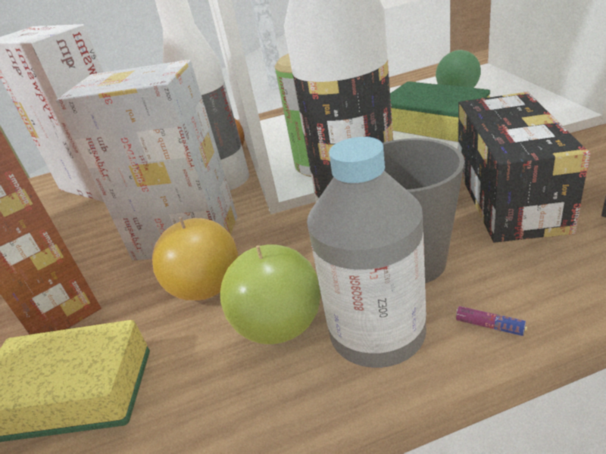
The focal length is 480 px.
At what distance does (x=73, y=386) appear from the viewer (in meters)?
0.31

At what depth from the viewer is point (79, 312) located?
0.41 m

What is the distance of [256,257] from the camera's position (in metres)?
0.33

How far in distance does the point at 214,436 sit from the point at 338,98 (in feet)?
0.82

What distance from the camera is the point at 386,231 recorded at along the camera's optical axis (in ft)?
0.87

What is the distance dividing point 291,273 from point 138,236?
0.653 feet

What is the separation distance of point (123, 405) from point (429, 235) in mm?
238

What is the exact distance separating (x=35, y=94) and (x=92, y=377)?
363 millimetres

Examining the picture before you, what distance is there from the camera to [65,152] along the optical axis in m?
0.57

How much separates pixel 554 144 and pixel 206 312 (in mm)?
305

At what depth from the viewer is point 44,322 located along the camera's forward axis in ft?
1.28

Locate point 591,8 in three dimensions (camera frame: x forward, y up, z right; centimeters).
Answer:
(50.6, 23.0, 30.3)

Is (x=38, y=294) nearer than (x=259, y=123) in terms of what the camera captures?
Yes

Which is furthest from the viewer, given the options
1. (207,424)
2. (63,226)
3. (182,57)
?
(63,226)

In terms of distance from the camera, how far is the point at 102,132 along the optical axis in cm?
39.3

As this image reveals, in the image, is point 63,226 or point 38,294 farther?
point 63,226

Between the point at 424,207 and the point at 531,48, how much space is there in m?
0.42

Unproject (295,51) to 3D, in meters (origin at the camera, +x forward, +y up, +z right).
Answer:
(0.357, 0.130, -0.005)

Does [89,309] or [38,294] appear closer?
[38,294]

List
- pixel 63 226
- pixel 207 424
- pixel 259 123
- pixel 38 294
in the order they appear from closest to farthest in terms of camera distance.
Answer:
pixel 207 424, pixel 38 294, pixel 259 123, pixel 63 226

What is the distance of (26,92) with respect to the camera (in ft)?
1.76

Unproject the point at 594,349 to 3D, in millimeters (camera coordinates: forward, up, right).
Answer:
(307, -79, 186)

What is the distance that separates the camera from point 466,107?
453 millimetres
